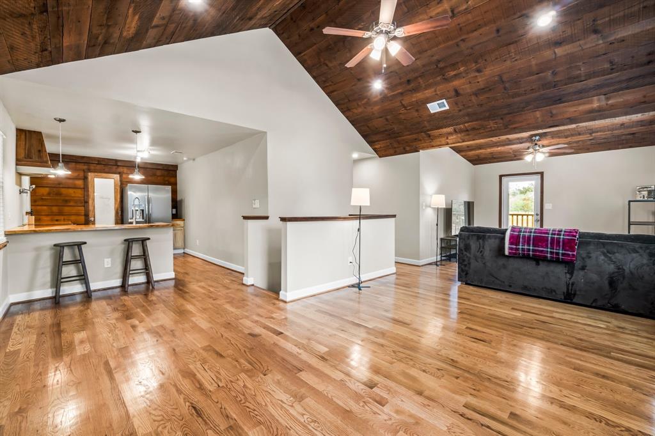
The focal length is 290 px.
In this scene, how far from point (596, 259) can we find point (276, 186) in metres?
4.35

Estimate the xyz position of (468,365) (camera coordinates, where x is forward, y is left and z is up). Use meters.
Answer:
(2.22, -1.07, -1.12)

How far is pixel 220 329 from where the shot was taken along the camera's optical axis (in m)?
2.88

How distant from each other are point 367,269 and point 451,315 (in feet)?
5.67

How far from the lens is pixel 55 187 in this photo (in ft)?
21.2

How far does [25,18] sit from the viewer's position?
2.03 metres

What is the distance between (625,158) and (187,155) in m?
9.62

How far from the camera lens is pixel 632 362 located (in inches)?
89.8

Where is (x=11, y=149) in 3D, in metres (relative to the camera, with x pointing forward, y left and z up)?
(4.02, 4.35, 0.95)

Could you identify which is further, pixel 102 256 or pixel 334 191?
pixel 334 191

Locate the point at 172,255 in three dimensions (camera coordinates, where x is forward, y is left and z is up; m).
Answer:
(4.89, 2.60, -0.63)

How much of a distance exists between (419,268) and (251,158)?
12.6ft

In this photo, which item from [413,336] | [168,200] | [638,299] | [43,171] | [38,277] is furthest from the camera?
[168,200]

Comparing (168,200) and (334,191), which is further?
(168,200)

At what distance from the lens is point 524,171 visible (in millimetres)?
7590

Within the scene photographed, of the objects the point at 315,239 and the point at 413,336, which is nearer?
the point at 413,336

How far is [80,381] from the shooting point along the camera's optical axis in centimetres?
200

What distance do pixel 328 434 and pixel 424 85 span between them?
179 inches

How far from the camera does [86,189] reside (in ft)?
22.5

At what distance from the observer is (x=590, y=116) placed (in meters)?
4.14

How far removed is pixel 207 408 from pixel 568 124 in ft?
18.3

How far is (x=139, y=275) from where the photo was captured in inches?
183

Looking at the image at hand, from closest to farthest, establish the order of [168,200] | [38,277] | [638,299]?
[638,299] → [38,277] → [168,200]
